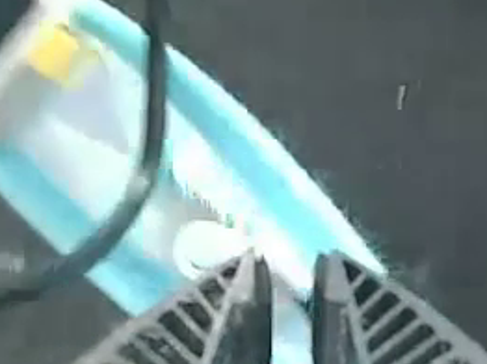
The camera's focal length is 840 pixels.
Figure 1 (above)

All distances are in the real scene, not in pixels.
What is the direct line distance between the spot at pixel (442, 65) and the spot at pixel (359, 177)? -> 68 mm.
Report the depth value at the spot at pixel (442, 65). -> 377 mm.
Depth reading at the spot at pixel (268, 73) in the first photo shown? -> 381 mm.
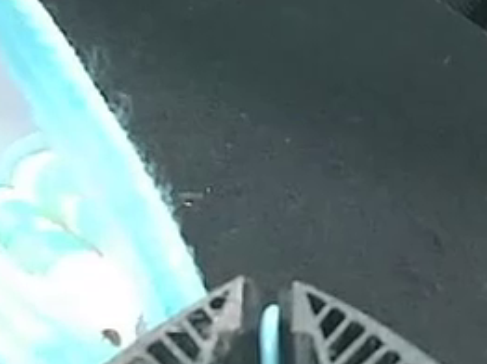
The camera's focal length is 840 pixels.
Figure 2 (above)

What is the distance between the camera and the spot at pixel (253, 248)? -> 347 mm.
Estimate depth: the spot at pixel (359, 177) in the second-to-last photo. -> 361 mm.
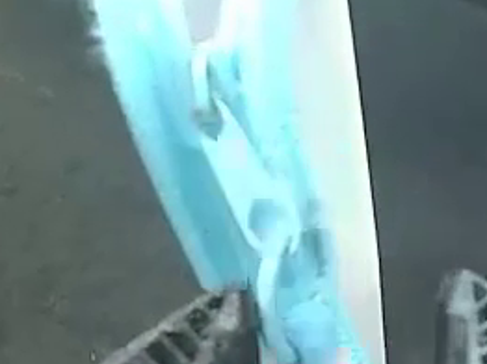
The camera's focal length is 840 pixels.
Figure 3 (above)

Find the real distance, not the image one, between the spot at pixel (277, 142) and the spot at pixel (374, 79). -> 283 mm.
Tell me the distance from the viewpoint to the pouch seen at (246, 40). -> 106 mm.
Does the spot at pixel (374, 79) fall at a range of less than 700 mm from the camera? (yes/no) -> Yes.
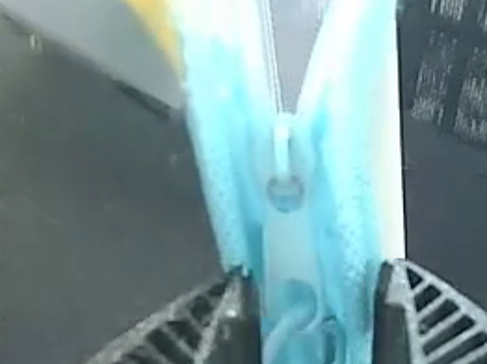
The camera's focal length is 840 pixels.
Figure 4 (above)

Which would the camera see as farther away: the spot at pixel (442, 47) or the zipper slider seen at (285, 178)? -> The spot at pixel (442, 47).
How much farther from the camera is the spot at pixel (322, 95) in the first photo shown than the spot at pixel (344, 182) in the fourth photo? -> 251 mm.
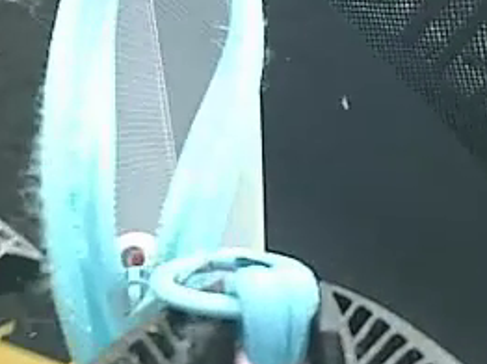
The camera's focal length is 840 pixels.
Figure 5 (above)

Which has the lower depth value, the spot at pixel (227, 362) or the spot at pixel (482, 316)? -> The spot at pixel (227, 362).
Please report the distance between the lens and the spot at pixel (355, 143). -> 453 mm.
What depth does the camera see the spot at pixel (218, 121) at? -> 150 mm.
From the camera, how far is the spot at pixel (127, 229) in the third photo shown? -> 339 mm.
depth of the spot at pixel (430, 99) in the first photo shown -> 371 mm.
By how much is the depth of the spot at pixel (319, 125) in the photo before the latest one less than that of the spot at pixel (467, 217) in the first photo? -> 231 mm.
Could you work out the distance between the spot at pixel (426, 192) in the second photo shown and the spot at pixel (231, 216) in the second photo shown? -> 91 mm.
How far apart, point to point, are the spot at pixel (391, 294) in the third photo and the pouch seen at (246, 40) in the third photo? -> 223 mm.
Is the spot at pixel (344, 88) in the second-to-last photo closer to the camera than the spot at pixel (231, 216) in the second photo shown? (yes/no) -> Yes.
